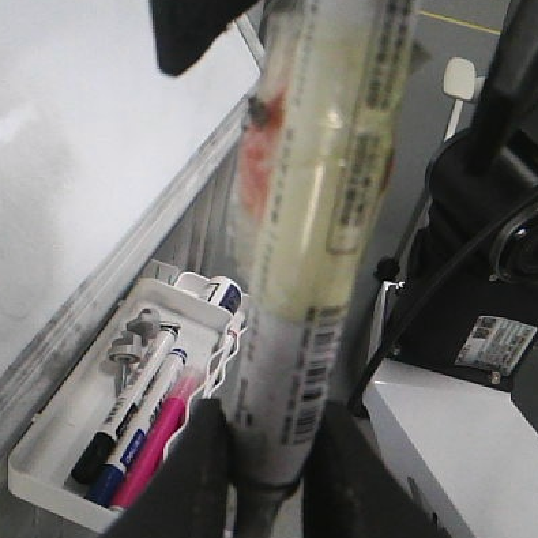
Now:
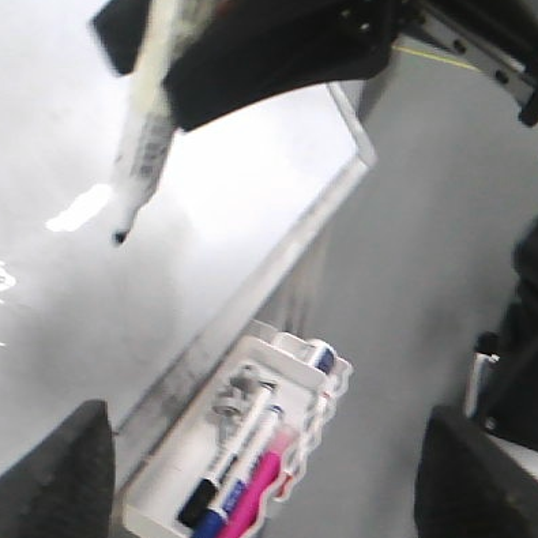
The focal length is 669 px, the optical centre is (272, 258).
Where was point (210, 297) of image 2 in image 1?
[98, 241]
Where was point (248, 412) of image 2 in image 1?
[148, 358]
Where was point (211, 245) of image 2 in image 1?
[98, 182]
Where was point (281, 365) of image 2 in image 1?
[183, 306]
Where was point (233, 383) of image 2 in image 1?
[131, 328]
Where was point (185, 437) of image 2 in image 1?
[79, 390]
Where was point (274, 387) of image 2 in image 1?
[176, 330]
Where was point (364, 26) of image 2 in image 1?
moved
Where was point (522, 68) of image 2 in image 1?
moved
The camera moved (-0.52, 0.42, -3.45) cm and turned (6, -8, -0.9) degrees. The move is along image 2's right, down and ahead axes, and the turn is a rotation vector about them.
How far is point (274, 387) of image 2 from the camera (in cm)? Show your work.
Same point in image 1: (176, 330)
Lens distortion: small
With the camera's turn undone = (176, 330) rotated by (-6, 8, 0.9) degrees = (268, 400)
Disparity in y = 400 - 387 = 13 px
Pixels from centre = 400 - 258 = 142 px
Depth = (focal length * move down - pixels from centre * move ahead) / disparity = (669 * 0.42 - 142 * (-3.45)) / 13 = (280.98 - (-489.9)) / 13 = 770.88 / 13 = 59.3 cm
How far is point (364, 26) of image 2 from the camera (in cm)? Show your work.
Same point in image 1: it moved, so can't triangulate
Depth by eye: about 20.0 cm
